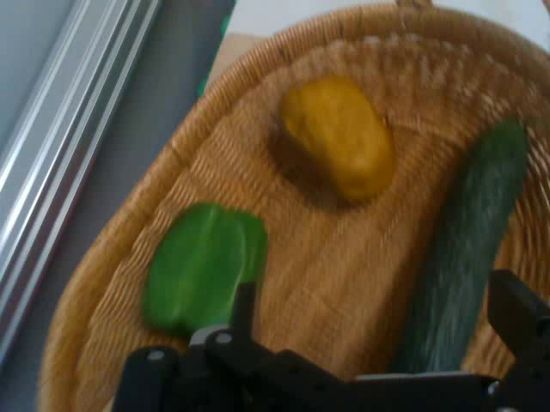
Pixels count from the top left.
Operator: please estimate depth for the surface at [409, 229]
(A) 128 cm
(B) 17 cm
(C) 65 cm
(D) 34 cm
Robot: D
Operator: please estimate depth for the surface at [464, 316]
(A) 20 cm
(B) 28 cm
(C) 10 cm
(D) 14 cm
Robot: B
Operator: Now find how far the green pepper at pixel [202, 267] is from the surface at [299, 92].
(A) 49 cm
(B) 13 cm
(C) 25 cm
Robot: B
